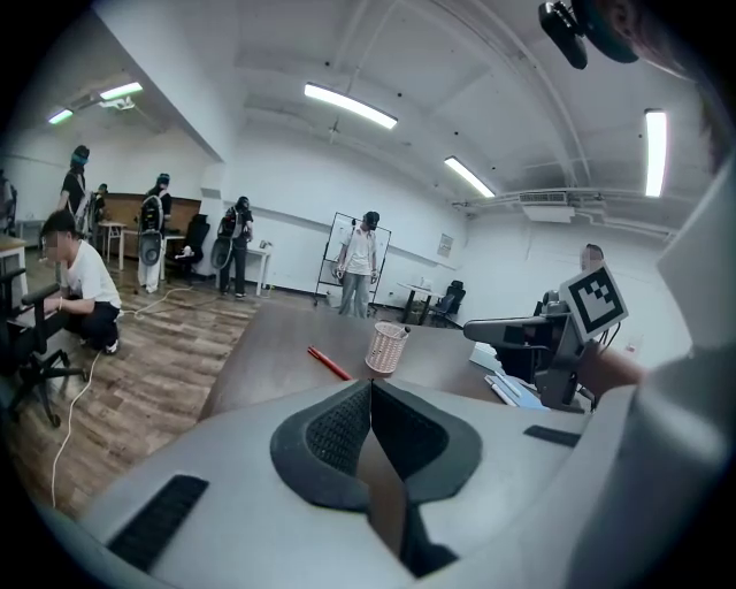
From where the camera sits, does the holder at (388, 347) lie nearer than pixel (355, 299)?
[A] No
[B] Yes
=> [B]
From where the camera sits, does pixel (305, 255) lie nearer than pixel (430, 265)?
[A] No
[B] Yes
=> [B]
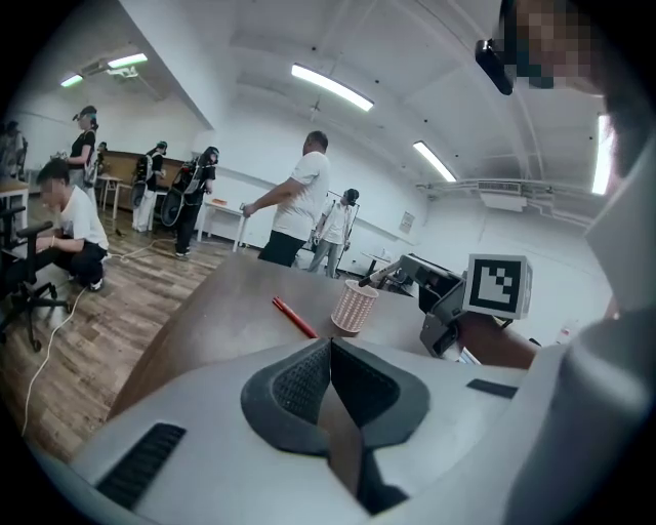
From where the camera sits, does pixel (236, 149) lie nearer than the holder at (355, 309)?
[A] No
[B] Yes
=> [A]
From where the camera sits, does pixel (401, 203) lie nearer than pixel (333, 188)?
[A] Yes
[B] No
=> [B]
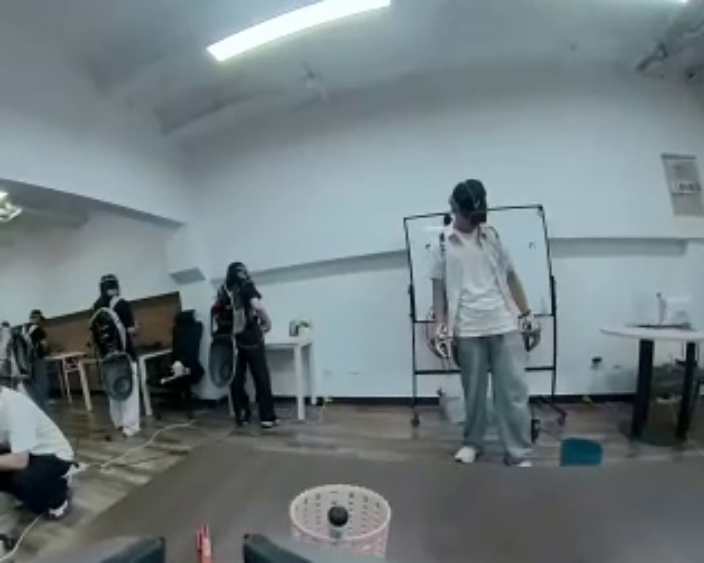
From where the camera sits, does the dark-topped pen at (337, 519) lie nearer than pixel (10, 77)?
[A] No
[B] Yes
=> [B]
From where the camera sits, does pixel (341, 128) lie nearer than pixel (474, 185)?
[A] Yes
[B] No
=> [B]
